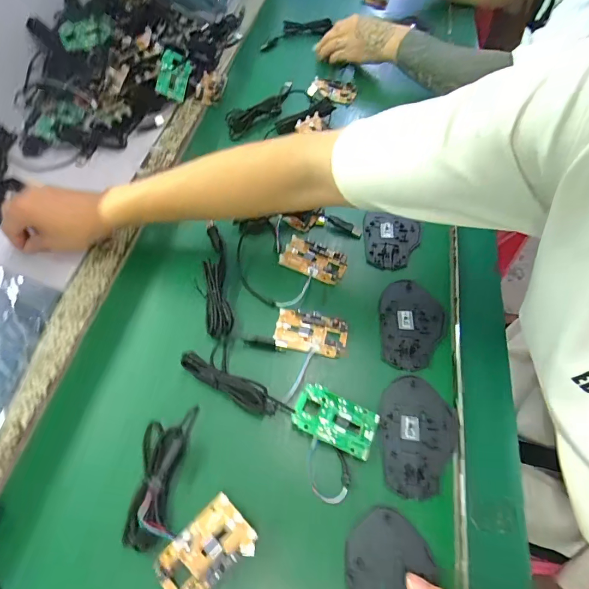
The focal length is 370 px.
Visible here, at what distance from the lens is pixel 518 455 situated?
41.1 cm

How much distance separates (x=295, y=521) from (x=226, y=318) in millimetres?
214

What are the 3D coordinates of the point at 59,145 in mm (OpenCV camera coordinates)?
(-369, -234, 589)

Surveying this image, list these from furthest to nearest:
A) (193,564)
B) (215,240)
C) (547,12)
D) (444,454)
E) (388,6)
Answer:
(388,6), (547,12), (215,240), (444,454), (193,564)

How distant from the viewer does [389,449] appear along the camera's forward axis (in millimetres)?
359

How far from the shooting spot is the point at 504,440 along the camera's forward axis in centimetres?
41.8

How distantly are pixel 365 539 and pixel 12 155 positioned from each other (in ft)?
2.318

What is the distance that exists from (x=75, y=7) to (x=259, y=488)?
90.4cm

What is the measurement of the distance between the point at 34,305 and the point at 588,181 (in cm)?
50.3

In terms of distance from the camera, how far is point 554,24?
52.4 cm

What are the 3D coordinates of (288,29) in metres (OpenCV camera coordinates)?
(-0.012, -0.555, 0.784)

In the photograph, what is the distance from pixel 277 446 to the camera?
400 mm

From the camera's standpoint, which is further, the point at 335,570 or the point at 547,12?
the point at 547,12

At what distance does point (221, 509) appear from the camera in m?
0.318

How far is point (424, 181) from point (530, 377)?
1.195ft

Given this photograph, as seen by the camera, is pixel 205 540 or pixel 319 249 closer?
pixel 205 540

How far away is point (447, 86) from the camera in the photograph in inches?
24.31

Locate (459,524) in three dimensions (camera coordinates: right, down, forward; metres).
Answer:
(0.147, 0.206, 0.335)

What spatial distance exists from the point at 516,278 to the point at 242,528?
4.697ft

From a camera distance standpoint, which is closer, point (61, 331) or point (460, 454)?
point (460, 454)

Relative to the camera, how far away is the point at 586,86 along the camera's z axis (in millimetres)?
210

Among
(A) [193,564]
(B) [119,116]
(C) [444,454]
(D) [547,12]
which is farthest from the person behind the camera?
(D) [547,12]

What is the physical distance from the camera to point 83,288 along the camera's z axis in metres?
0.448
